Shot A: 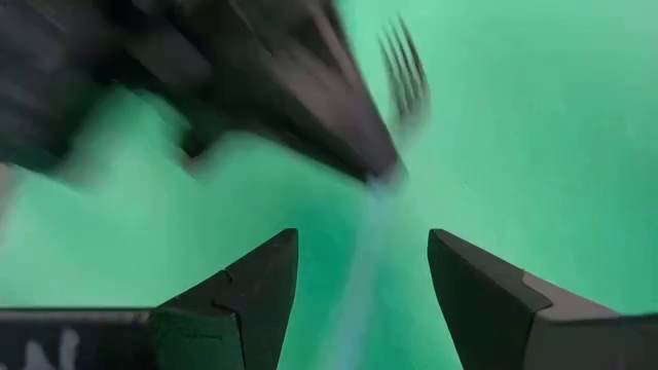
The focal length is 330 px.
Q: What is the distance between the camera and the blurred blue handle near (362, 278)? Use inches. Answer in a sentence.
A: It's about 8.6 in away.
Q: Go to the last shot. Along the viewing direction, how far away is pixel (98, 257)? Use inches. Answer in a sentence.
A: Pixel (98, 257) sits about 10.9 in away.
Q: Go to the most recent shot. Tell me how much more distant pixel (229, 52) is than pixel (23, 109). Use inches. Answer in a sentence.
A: Pixel (229, 52) is farther by 1.1 in.
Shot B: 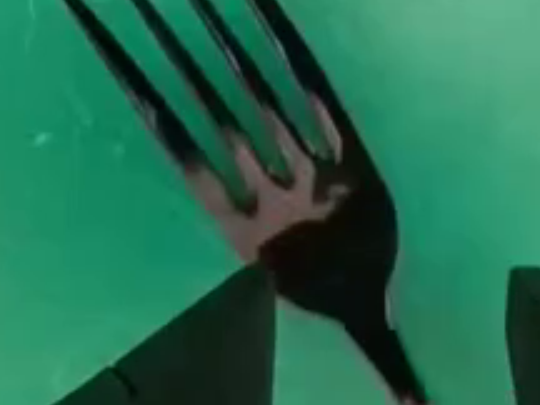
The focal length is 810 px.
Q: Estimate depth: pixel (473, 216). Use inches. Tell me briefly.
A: Around 5.0 in.
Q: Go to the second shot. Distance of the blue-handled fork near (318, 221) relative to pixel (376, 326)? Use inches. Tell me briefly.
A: About 0.8 in apart.
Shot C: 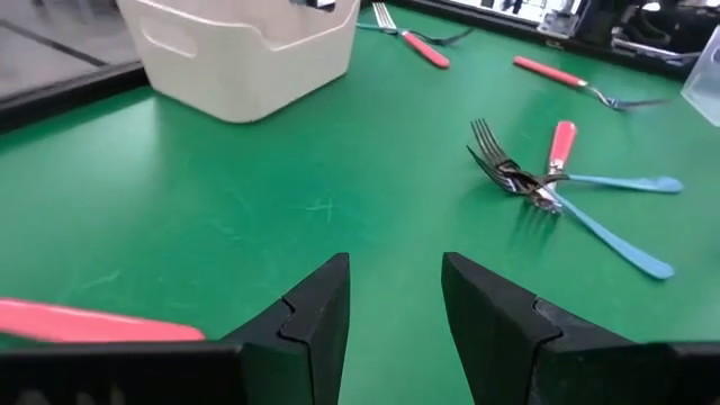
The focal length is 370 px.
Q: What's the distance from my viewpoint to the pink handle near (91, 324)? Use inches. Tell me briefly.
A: Looks like 6.1 in.
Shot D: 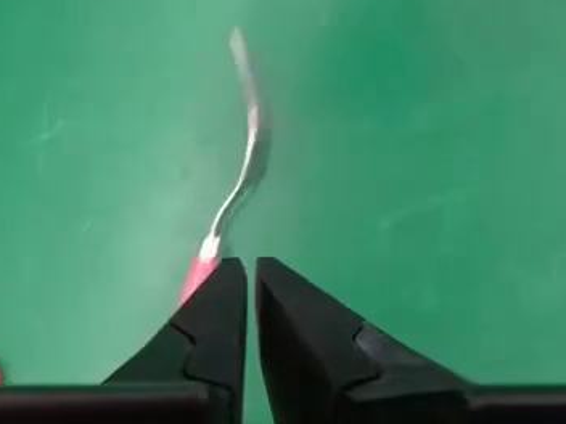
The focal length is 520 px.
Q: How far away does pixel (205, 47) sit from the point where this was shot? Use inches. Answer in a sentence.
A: It's roughly 9.4 in from the lens.
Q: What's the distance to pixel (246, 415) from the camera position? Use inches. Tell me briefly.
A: Close to 8.3 in.
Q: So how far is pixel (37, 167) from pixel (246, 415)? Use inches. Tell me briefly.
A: Looks like 5.6 in.
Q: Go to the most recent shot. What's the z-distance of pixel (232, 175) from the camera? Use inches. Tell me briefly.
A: Depth: 9.0 in.
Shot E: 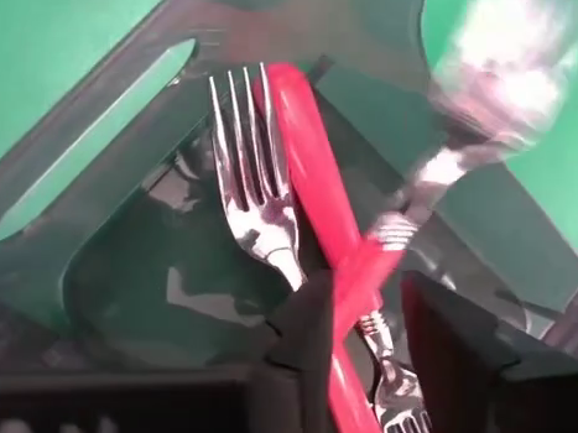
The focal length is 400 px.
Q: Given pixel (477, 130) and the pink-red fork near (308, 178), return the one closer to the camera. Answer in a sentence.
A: The closer one is the pink-red fork near (308, 178).
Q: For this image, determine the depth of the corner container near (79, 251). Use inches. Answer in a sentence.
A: The corner container near (79, 251) sits about 5.9 in away.
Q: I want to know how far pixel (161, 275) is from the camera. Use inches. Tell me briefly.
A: About 6.2 in from the camera.
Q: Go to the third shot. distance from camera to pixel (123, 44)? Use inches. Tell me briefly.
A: Maybe 97.3 in.
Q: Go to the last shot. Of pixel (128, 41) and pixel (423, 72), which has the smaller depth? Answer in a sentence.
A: Pixel (128, 41) sits closer.
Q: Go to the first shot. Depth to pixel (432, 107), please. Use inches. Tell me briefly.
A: 10.7 in, roughly.
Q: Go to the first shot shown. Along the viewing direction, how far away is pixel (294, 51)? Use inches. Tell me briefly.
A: 4.6 in from the camera.
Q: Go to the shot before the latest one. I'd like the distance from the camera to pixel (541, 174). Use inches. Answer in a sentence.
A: It's about 9.1 in away.
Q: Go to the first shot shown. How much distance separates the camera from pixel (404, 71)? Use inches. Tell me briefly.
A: Estimated at 11.8 in.
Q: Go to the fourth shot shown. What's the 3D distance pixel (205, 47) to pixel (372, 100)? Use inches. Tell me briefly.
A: Approximately 3.1 in.
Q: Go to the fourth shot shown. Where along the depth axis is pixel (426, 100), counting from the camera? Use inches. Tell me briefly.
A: 9.3 in, roughly.
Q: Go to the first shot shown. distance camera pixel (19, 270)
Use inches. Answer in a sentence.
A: The depth is 11.5 in.
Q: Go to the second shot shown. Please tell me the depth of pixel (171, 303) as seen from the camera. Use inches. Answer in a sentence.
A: That's 5.1 in.
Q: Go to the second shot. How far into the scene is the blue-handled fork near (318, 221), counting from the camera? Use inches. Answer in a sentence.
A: That's 5.0 in.
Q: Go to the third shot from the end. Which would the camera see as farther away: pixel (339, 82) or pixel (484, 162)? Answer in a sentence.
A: Pixel (339, 82) is the more distant one.
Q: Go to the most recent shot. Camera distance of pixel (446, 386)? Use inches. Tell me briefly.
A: Looks like 2.9 in.
